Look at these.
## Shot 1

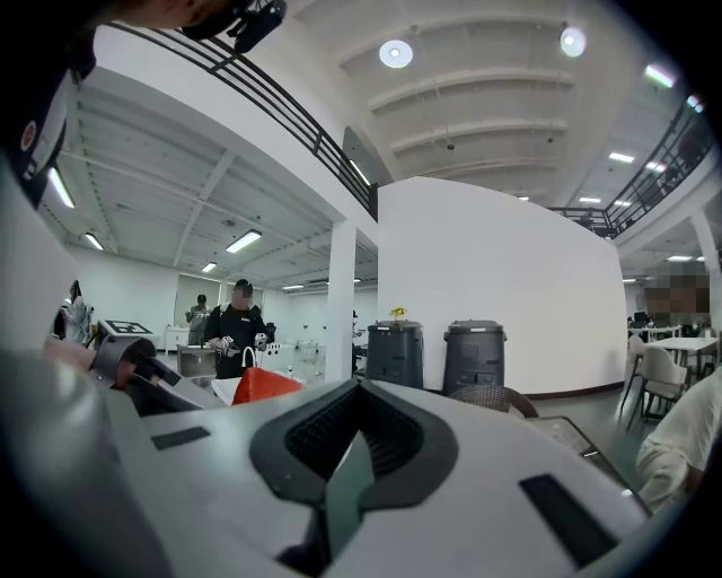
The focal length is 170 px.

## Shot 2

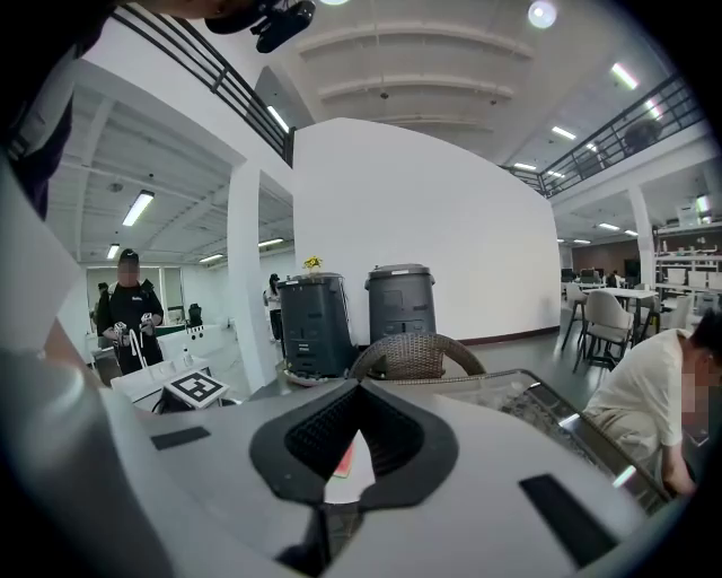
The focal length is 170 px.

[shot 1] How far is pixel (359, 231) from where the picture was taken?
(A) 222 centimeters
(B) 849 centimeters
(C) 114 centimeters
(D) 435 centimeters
A
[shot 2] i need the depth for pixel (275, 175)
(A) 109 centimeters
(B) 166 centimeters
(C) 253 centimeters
B
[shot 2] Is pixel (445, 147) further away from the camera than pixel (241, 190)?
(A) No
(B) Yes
B
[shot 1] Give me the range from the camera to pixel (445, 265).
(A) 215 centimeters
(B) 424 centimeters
A
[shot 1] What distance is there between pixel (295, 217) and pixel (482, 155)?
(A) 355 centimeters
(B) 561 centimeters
B
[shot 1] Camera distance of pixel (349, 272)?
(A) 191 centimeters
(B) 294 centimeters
A
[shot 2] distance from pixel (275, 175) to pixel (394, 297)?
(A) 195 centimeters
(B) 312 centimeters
A
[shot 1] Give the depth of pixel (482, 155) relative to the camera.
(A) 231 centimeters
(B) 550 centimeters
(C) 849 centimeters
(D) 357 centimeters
D
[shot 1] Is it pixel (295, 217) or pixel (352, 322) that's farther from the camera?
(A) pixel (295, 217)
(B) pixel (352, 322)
A
